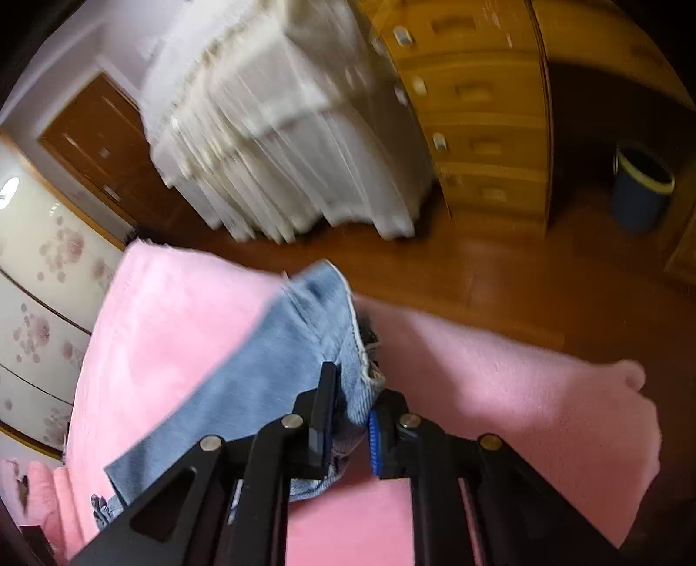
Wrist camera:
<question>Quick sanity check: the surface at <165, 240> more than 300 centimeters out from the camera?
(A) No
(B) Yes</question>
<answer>(A)</answer>
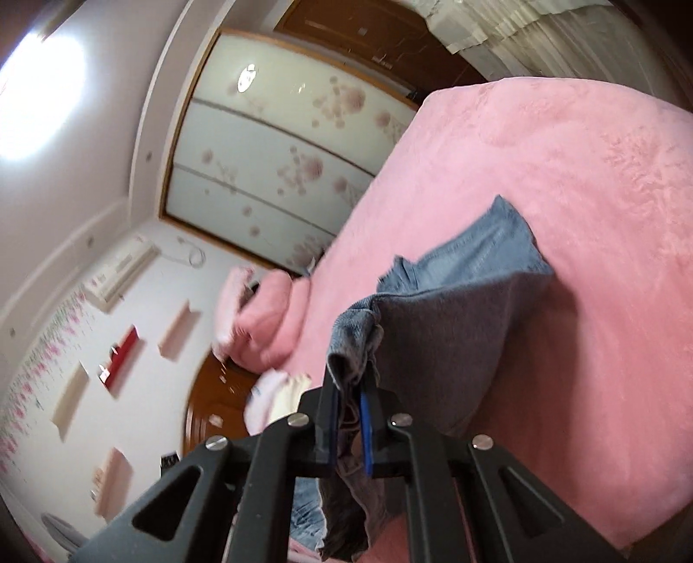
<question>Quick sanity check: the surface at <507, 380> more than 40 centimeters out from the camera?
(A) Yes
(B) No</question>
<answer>(B)</answer>
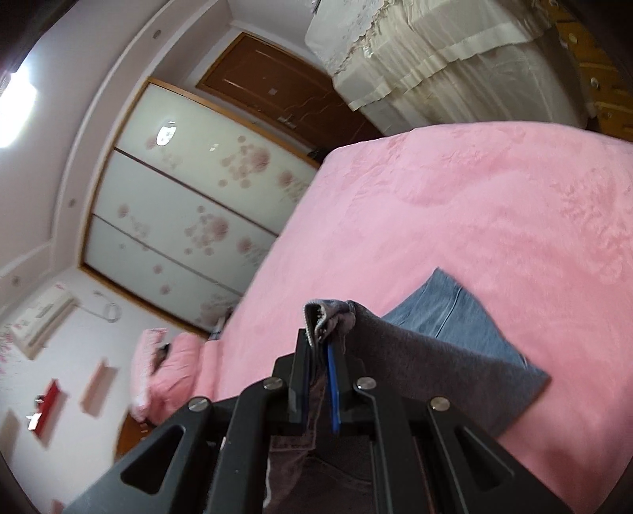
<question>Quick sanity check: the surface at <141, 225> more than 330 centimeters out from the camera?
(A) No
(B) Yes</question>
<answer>(A)</answer>
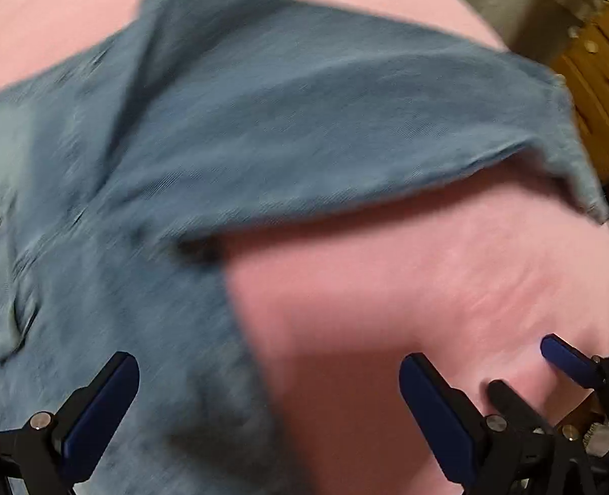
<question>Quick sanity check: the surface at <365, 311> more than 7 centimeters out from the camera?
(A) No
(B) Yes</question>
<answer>(B)</answer>
